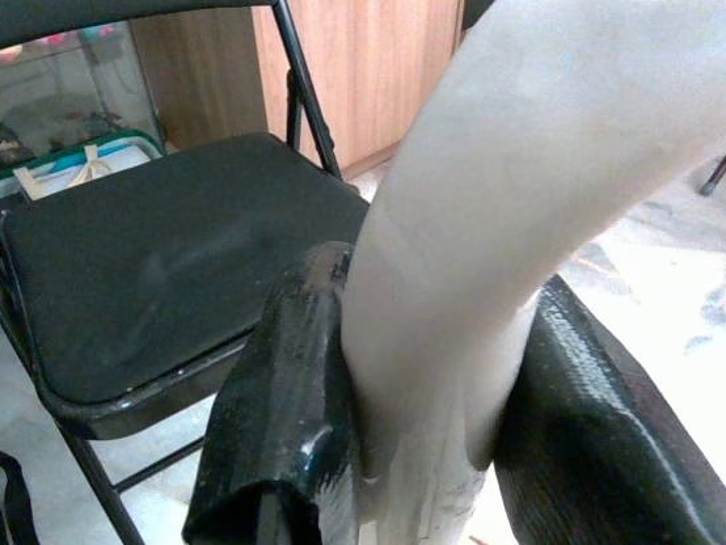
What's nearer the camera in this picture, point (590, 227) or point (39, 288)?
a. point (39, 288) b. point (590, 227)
b
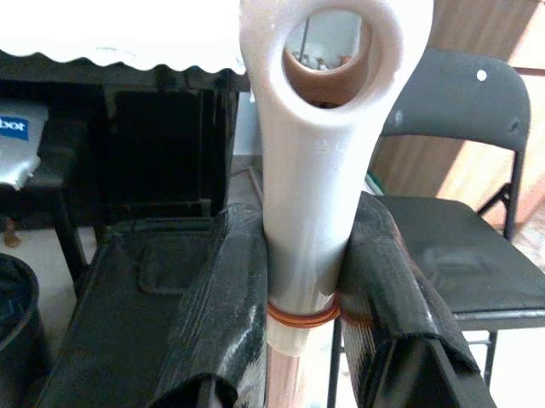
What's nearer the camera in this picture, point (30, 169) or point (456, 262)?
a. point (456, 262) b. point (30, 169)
b
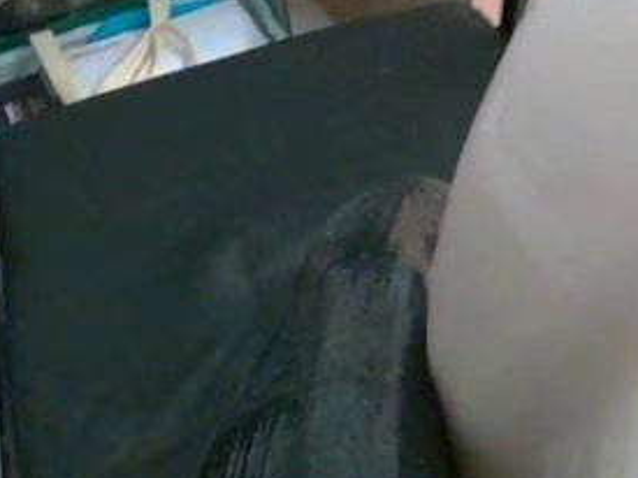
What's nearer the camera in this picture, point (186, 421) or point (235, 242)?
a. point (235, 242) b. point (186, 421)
b
